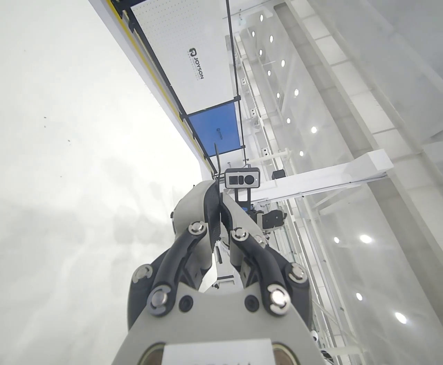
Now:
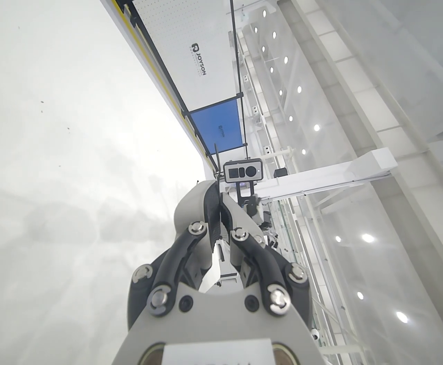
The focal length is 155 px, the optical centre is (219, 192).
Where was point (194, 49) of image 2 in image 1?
[192, 54]
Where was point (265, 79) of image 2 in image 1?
[263, 82]
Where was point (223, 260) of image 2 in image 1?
[220, 262]
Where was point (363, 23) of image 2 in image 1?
[359, 27]
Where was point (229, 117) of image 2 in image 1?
[227, 119]
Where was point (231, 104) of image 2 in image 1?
[229, 107]
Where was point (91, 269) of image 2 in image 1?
[92, 272]
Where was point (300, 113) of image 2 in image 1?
[298, 115]
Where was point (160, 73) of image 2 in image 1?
[159, 77]
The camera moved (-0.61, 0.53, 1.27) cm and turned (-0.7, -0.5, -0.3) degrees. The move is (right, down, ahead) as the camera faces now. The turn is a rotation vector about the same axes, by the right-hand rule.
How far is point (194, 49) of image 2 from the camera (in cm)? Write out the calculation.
In image 1: (192, 54)
Lens distortion: small
With the camera's turn undone = (192, 54) rotated by (0.7, 0.5, 0.3) degrees = (194, 51)
Parallax in y = 51 - 49 = 2 px, too small to triangulate
Estimated depth: about 174.9 cm
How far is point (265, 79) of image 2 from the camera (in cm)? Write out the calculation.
In image 1: (263, 82)
Lens distortion: small
With the camera's turn undone = (263, 82) rotated by (0.7, 0.5, 0.3) degrees = (265, 79)
Parallax in x = 265 - 265 = 0 px, too small to triangulate
Estimated depth: about 566.9 cm
